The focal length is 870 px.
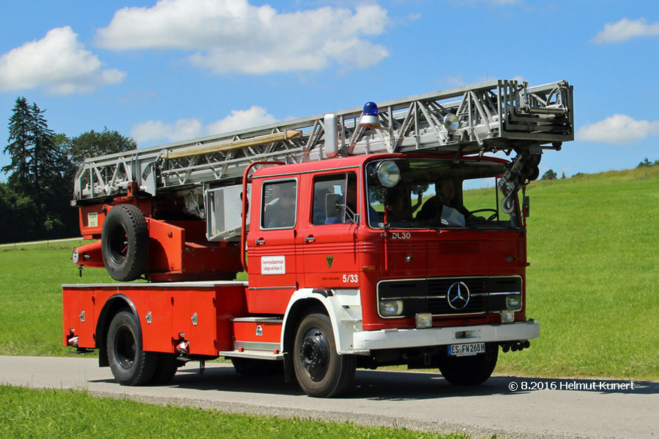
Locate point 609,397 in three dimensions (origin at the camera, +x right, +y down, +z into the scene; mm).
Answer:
(3042, 1942, 9500)

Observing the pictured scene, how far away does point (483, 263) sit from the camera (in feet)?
33.6

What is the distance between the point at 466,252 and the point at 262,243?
2.60 meters

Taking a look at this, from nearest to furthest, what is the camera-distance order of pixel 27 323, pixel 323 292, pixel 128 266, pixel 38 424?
1. pixel 38 424
2. pixel 323 292
3. pixel 128 266
4. pixel 27 323

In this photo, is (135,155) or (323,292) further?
(135,155)

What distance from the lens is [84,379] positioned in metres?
14.2

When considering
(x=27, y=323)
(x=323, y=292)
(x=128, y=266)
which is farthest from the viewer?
(x=27, y=323)

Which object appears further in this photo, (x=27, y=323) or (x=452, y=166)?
(x=27, y=323)

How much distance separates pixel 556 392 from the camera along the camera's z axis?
10.0m

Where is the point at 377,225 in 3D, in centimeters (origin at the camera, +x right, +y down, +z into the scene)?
(54, 7, 970)

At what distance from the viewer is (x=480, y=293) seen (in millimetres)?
10250

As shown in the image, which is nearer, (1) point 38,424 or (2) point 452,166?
(1) point 38,424

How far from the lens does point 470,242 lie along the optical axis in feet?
33.3

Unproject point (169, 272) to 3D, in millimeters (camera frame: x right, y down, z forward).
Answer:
(-2378, 783, 13008)

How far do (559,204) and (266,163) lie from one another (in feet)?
126

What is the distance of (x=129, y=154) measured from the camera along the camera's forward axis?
47.7 ft

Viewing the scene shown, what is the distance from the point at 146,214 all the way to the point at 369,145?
15.9ft

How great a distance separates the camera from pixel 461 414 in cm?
845

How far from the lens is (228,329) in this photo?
11.3 meters

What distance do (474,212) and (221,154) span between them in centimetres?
426

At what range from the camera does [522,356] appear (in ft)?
46.5

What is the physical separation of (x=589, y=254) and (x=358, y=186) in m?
23.9

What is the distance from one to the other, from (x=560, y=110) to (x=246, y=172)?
4219 millimetres
